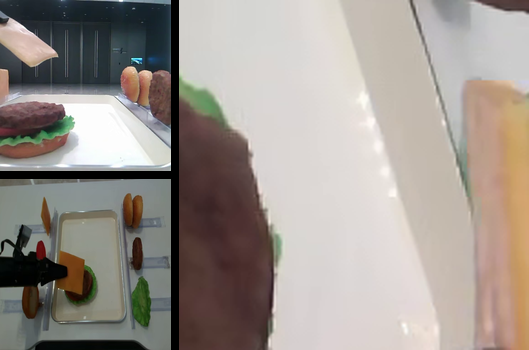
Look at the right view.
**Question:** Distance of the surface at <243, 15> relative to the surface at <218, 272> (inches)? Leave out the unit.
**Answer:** 4.2

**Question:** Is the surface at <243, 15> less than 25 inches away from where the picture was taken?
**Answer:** Yes

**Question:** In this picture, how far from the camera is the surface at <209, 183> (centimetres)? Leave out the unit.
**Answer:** 21.9

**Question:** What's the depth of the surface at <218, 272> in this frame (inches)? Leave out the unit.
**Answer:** 8.5

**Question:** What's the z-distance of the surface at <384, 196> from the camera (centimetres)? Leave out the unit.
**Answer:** 32.7

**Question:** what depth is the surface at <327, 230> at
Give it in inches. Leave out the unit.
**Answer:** 12.0

